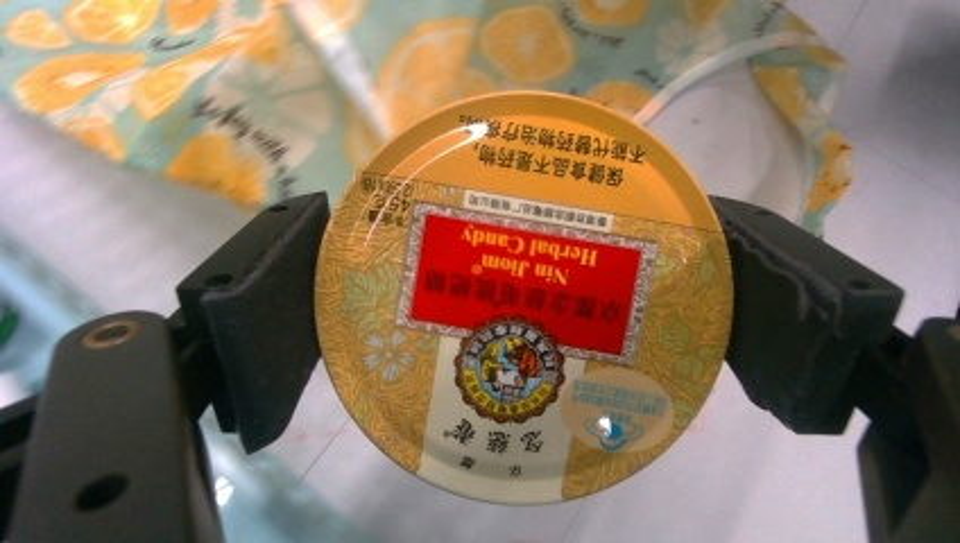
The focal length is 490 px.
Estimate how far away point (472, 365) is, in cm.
7.7
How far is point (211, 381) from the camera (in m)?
0.070
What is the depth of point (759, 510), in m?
0.196
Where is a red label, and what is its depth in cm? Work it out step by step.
Position in the image: (499, 270)
Opposite edges: (419, 267), (631, 302)
Size in the image = √((631 - 419)² + (302 - 267)²) = 215 px
Actual size ≈ 3.3 cm
Distance = focal length · actual size / size in the image = 490 · 3.3 / 215 = 7.5 cm
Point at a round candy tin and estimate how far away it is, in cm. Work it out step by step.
Position in the image: (524, 288)
Opposite edges: (318, 298), (730, 298)
Size in the image = 730 - 318 = 412 px
Actual size ≈ 6.5 cm
Distance = focal length · actual size / size in the image = 490 · 6.5 / 412 = 7.7 cm
